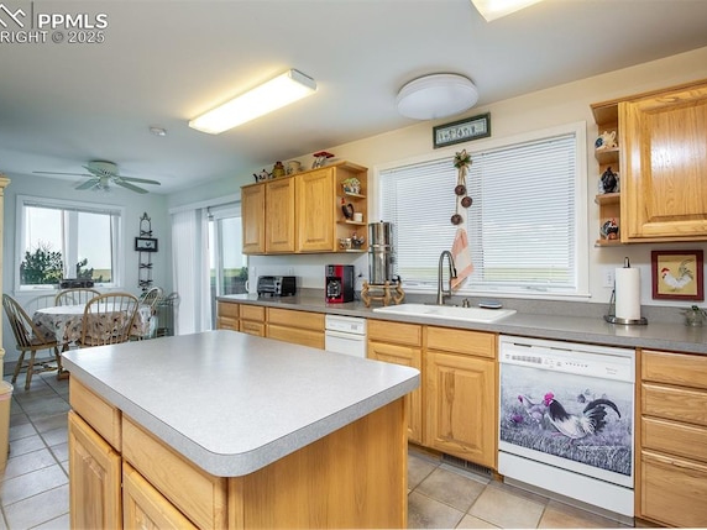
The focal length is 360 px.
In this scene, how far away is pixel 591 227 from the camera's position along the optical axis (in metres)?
2.26

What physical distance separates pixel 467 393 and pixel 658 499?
2.90 feet

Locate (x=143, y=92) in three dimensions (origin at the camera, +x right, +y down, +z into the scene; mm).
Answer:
(-1408, -1160, 2387)

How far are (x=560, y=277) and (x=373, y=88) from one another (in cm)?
176

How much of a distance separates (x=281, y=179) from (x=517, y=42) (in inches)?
93.3

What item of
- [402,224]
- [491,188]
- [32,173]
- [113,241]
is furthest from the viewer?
[113,241]

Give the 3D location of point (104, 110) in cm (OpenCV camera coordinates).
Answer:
(-186, -115, 265)

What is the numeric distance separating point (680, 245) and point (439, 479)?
6.15 feet

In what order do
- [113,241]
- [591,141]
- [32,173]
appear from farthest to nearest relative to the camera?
[113,241], [32,173], [591,141]

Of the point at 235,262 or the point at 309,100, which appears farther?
the point at 235,262

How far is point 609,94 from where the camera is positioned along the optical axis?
2.21 metres

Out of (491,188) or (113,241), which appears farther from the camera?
(113,241)

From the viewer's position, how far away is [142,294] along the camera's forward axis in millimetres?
5340

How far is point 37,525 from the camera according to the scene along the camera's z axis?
1.70 meters

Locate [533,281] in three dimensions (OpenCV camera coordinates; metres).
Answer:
(1.24, 0.11, 2.51)

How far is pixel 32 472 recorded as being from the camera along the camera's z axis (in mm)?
2127

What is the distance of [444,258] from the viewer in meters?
2.91

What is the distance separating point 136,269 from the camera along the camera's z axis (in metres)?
5.43

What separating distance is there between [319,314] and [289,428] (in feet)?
6.90

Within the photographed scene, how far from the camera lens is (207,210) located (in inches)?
203

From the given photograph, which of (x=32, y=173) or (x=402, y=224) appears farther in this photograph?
(x=32, y=173)

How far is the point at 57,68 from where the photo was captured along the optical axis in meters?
2.08

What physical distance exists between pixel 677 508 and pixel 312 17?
2720 mm
